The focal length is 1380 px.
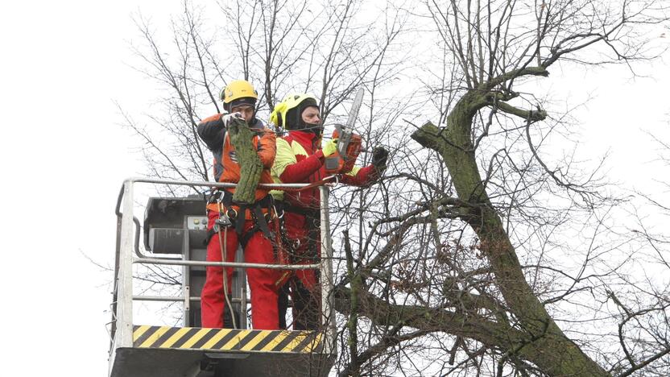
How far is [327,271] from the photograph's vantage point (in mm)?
10523

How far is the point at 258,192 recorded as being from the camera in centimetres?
1115

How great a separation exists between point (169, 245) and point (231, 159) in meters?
1.09

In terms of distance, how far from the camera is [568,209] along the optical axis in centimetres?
1154

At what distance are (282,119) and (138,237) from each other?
1886mm

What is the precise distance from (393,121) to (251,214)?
1664 mm

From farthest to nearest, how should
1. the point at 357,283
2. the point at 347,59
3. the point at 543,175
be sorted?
1. the point at 347,59
2. the point at 543,175
3. the point at 357,283

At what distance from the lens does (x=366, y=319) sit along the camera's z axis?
9.77 metres

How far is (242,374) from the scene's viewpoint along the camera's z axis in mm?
10914

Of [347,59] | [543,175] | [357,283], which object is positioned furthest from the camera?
[347,59]

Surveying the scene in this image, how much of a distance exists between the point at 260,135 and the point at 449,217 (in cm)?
185

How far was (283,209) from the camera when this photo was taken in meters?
11.5

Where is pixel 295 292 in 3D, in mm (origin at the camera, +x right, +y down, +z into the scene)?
(-321, 850, 11328)

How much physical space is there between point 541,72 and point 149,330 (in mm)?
4444

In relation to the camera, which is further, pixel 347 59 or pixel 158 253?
pixel 347 59

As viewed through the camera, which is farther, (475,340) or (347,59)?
(347,59)

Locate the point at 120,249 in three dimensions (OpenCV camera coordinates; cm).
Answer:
(-173, 49, 1110)

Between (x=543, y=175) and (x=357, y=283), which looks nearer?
(x=357, y=283)

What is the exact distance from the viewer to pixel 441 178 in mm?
10898

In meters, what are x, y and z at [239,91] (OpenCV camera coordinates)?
(-0.80, -0.82, 11.59)

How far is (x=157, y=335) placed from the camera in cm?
1034

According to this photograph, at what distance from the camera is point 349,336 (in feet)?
31.7

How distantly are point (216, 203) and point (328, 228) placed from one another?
992 millimetres
